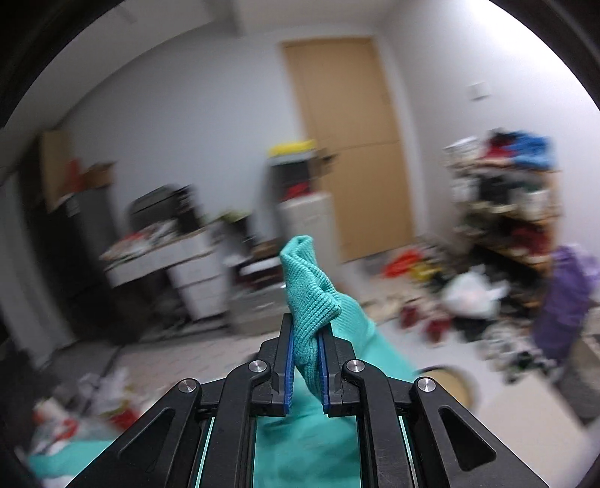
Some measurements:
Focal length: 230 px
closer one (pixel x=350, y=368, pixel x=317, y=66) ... Pixel x=350, y=368.
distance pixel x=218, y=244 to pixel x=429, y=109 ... 1.96 m.
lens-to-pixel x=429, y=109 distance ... 1.33 m.
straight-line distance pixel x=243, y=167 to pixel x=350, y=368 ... 1.88 m.
